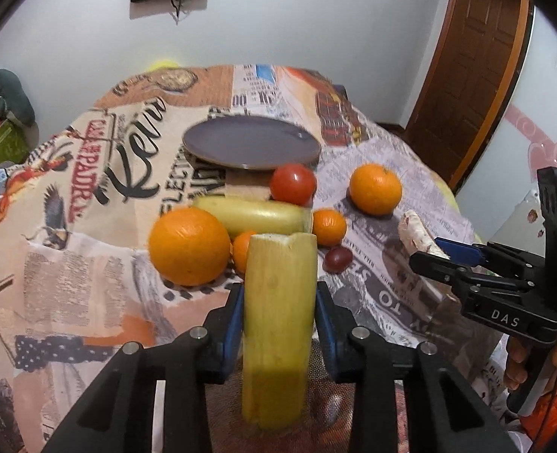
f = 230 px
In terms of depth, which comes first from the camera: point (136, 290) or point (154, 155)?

point (136, 290)

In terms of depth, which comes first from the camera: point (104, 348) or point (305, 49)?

point (104, 348)

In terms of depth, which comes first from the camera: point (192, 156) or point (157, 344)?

point (157, 344)

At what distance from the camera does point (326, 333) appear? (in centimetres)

roughly 8 cm

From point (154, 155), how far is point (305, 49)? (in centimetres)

roughly 139 cm

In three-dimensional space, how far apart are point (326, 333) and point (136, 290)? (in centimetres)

roughly 15 cm

